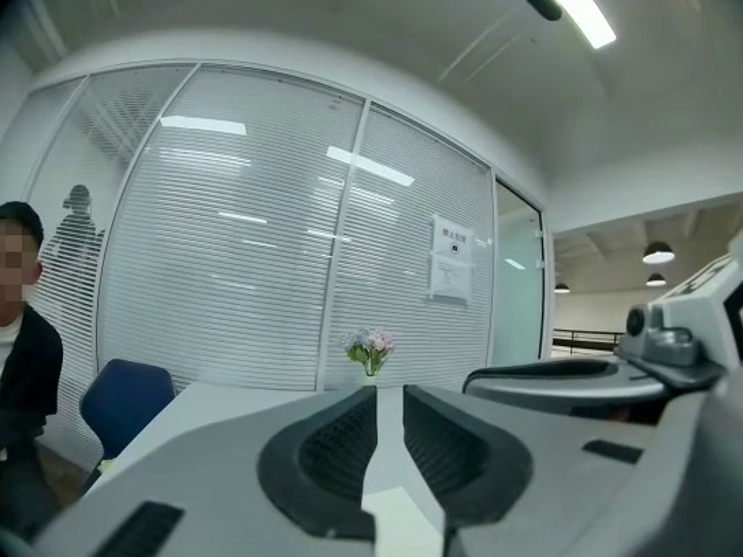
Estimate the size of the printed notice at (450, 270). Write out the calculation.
True span ≈ 47.0 cm
Edge pixels: (448, 299), (454, 223)
Span in the image = sqrt((454 - 448)^2 + (299 - 223)^2) = 76 px
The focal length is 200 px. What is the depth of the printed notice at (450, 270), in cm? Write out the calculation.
Depth = focal length * true span / span in the image = 200 * 47.0 / 76 = 123.7 cm
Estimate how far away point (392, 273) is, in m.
1.028
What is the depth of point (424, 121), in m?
1.198
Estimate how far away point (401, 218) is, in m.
1.077
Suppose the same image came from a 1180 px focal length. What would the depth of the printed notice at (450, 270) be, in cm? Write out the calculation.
Depth = focal length * true span / span in the image = 1180 * 47.0 / 76 = 729.7 cm
